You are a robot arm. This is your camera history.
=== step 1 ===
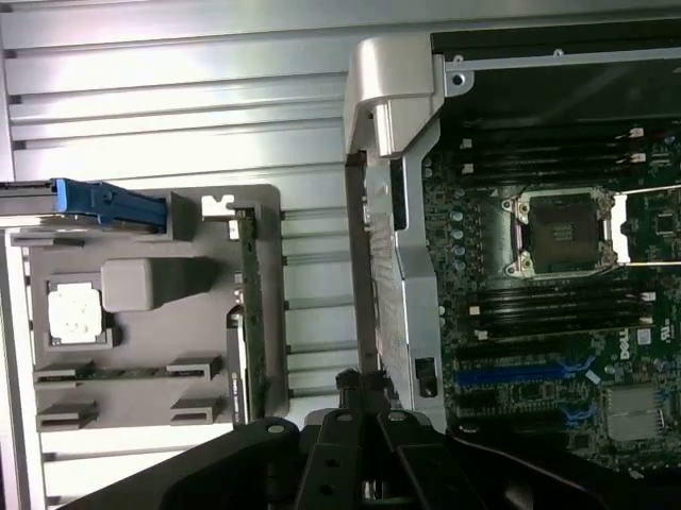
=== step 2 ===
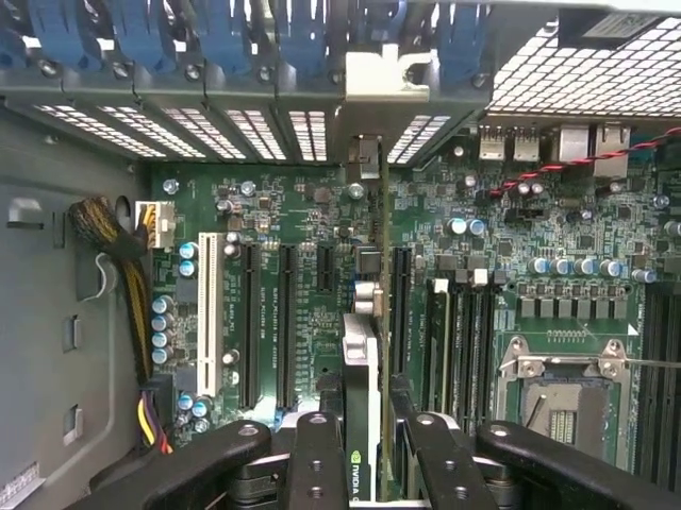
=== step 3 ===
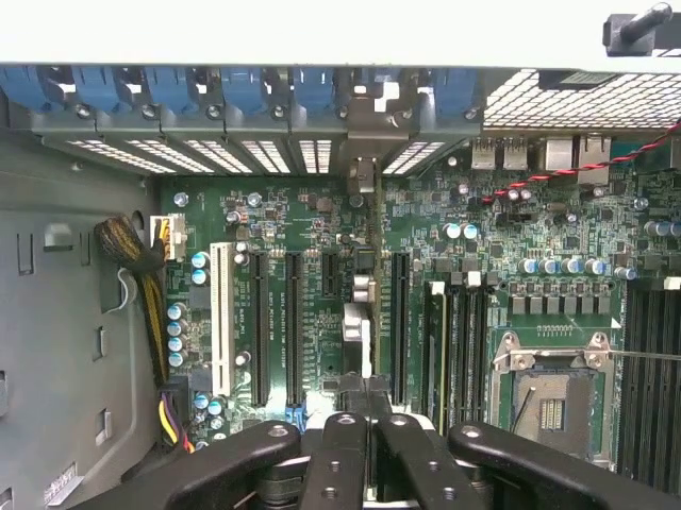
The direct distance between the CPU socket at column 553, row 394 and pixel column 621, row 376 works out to 45 mm.
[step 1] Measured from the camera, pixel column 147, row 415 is 365 mm away.
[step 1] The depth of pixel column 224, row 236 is 363 mm.
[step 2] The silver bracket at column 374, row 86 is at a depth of 117 mm.
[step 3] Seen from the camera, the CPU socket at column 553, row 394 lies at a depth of 252 mm.
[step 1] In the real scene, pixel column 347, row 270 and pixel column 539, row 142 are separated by 196 mm, point to point.
